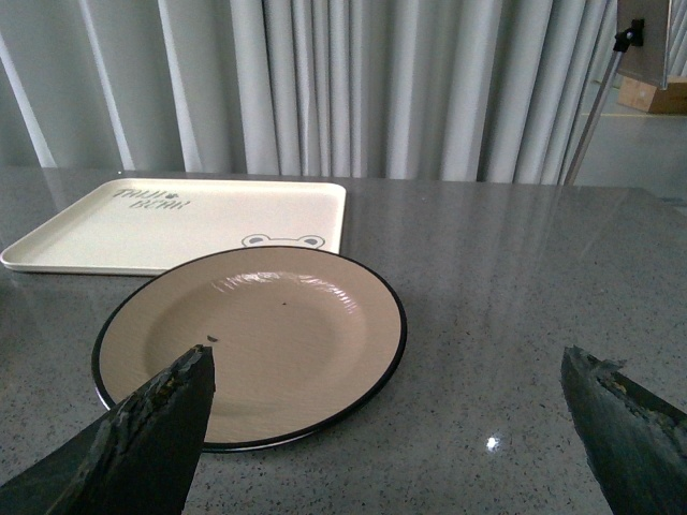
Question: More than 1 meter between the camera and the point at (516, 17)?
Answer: no

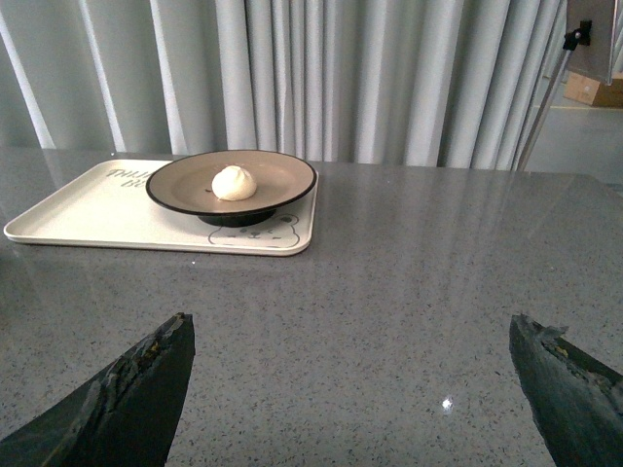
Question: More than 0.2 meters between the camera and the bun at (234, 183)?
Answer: yes

